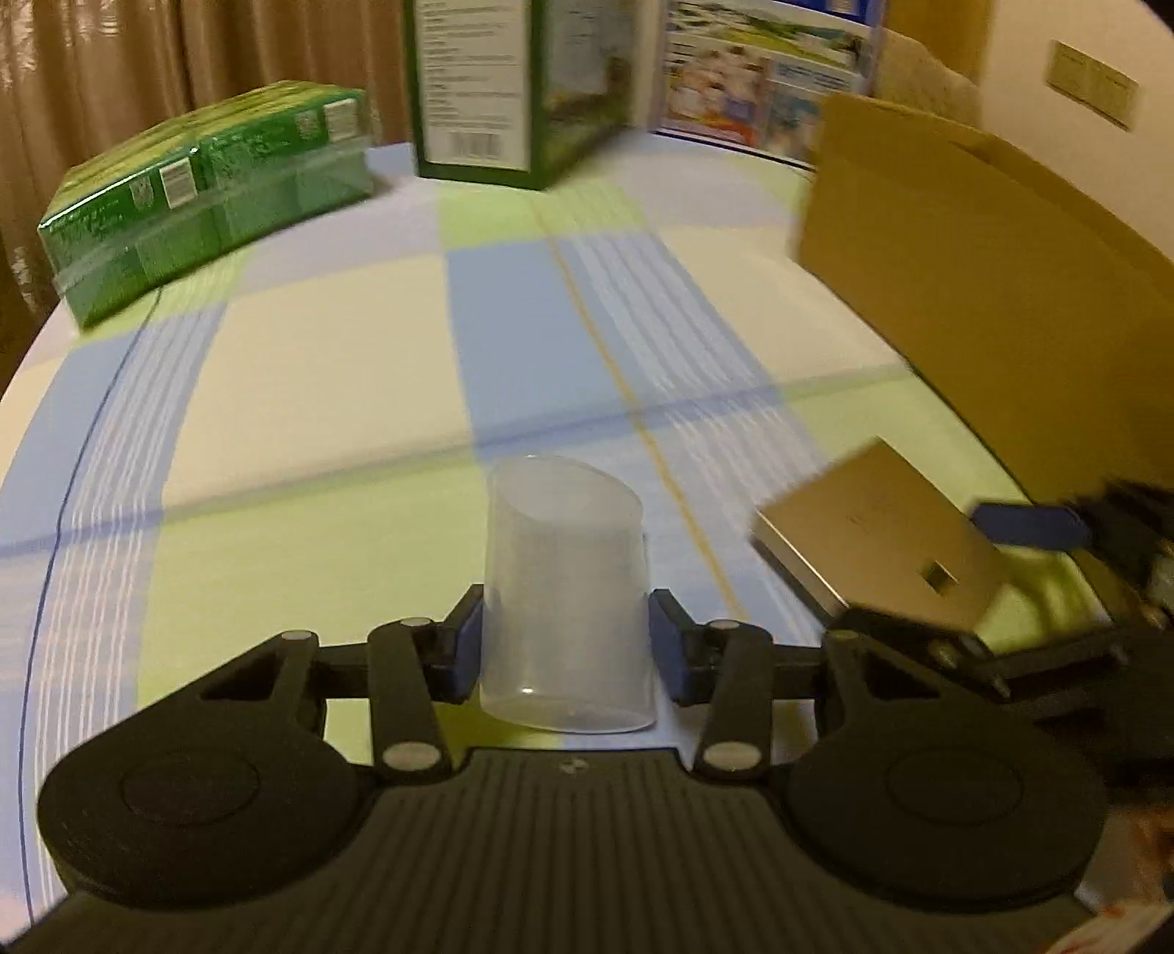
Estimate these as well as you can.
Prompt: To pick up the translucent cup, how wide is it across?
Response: 43 millimeters or so.

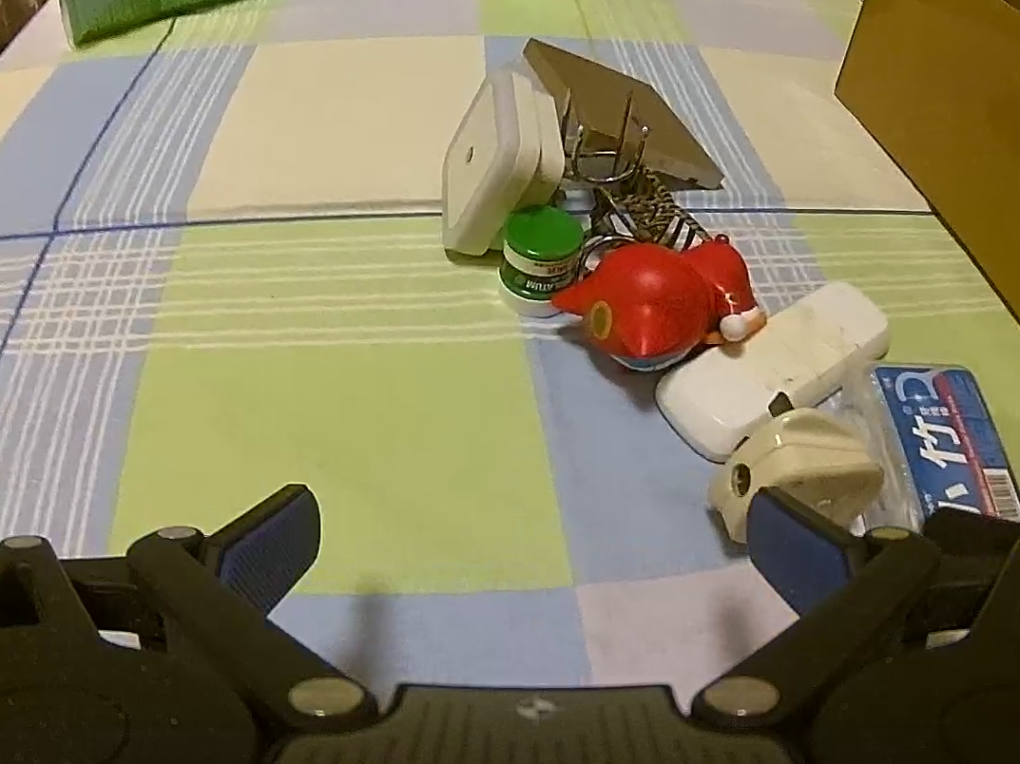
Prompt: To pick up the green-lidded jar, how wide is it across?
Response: 27 millimeters or so.

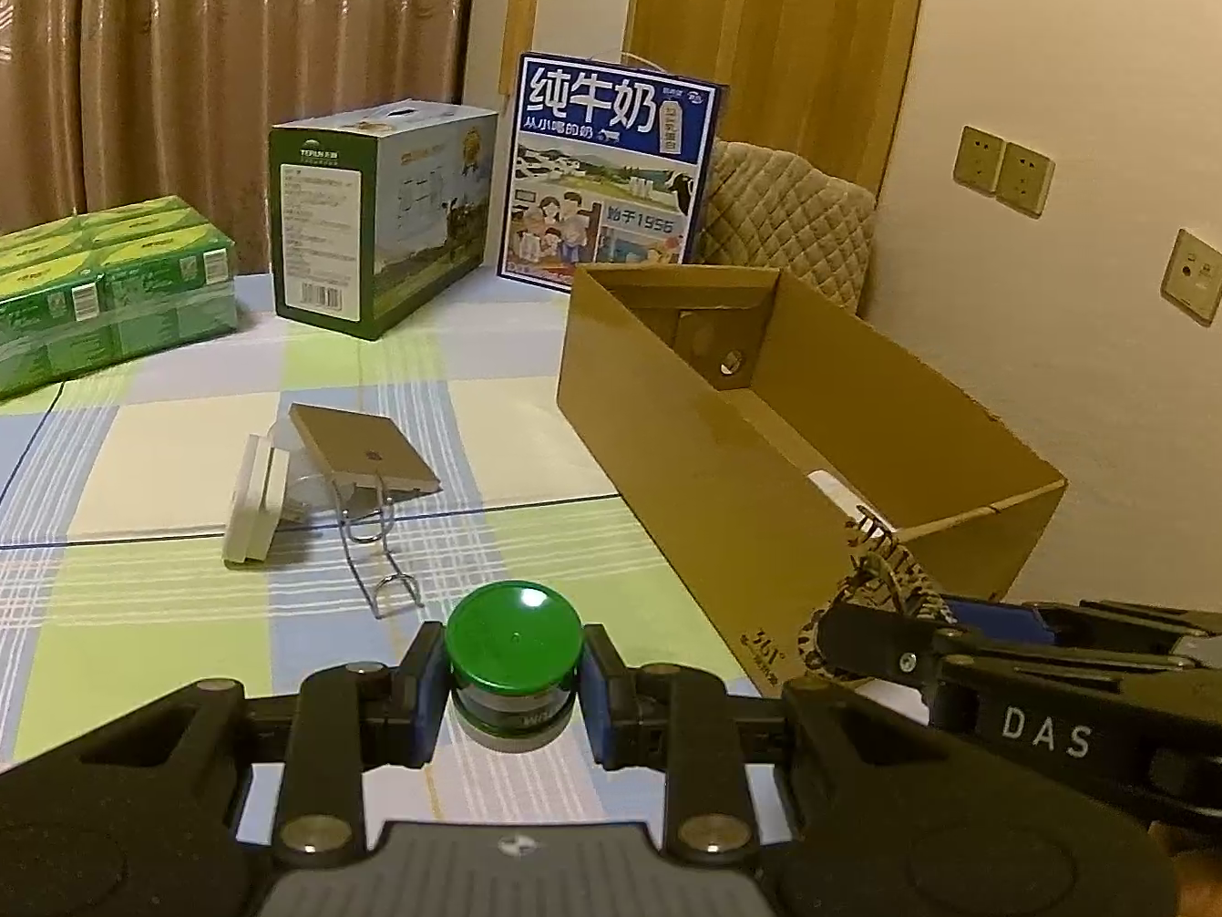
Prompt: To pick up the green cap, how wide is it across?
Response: 28 millimeters or so.

